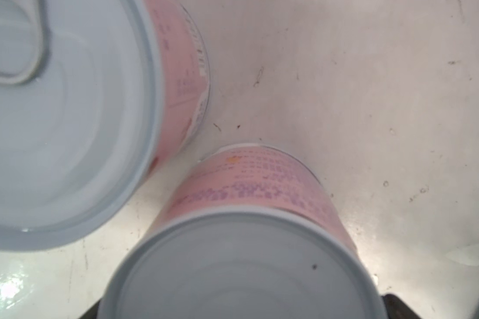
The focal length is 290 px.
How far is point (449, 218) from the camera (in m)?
0.130
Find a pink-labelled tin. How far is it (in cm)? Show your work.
Position in the image: (241, 316)
Opposite edges: (113, 276), (369, 276)
Apparent size = 369 - 113 = 256 px
Actual size ≈ 6.3 cm
Distance from the camera = focal length * actual size / apparent size = 290 * 6.3 / 256 = 7.1 cm
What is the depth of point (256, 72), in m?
0.120
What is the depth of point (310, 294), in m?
0.073
